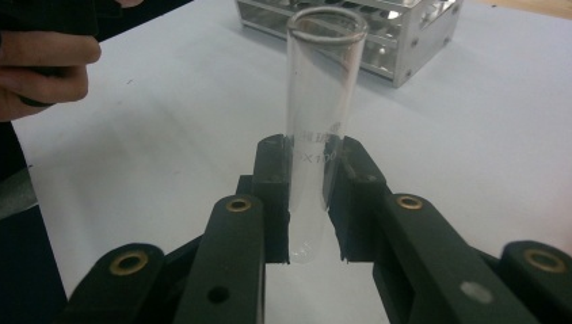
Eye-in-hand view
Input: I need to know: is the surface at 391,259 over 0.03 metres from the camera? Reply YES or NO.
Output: YES
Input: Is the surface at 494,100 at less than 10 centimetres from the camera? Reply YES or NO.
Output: NO
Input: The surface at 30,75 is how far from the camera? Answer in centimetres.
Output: 17.5 centimetres
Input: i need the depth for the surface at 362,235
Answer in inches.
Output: 3.2 inches
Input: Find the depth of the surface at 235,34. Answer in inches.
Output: 15.4 inches
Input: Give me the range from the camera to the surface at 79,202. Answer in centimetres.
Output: 24.4 centimetres
